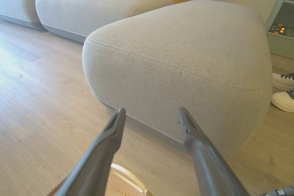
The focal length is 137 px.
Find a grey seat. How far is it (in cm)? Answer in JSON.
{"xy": [178, 55], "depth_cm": 31.8}
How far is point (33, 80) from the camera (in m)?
0.76
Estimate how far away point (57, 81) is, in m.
0.77
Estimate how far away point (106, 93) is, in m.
0.47
